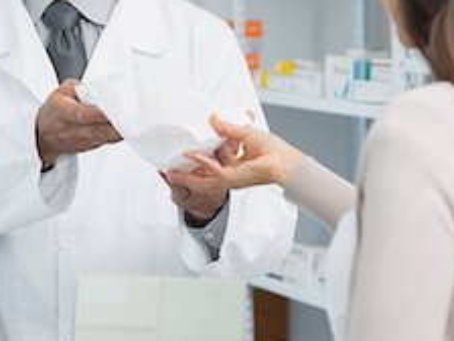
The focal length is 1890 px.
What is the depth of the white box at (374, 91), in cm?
363.3
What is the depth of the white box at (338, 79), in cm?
373.1
